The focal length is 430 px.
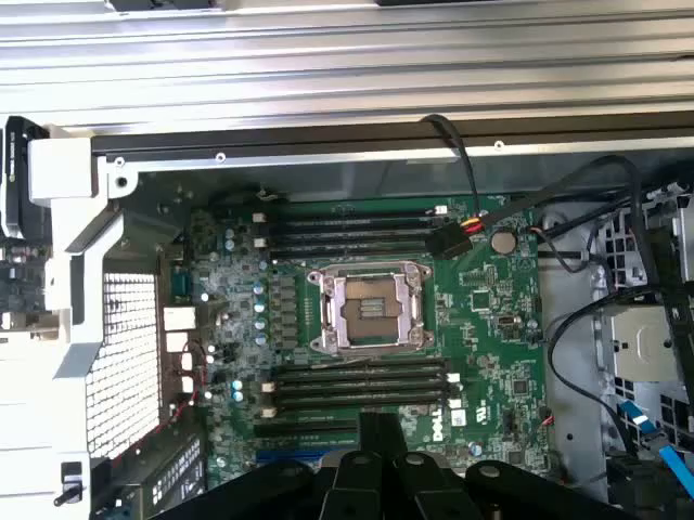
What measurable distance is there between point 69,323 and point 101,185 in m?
0.08

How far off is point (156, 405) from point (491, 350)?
271 mm

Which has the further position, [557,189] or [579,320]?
[579,320]

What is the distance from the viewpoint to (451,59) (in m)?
0.39

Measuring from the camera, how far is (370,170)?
27.9 cm

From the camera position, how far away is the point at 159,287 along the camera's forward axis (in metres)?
0.33

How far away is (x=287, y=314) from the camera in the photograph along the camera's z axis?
1.170ft

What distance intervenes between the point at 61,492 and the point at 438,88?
1.290 ft

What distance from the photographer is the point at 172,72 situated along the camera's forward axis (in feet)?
1.26

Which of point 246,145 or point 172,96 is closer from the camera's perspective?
point 246,145

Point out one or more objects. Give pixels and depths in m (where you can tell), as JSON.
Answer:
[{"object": "black cable plug", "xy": [455, 237]}, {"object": "green motherboard", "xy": [488, 326], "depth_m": 0.361}, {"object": "silver processor socket", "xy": [368, 309], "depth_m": 0.360}]

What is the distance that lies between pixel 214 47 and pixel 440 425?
0.39 metres

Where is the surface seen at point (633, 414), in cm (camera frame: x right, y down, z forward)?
(22.0, 11.4, 32.2)

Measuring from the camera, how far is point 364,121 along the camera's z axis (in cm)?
38.2

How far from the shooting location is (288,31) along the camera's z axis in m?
0.39

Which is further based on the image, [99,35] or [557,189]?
[99,35]

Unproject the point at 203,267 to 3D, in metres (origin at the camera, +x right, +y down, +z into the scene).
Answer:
(-0.122, 0.002, 0.364)

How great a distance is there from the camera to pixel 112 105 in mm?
382
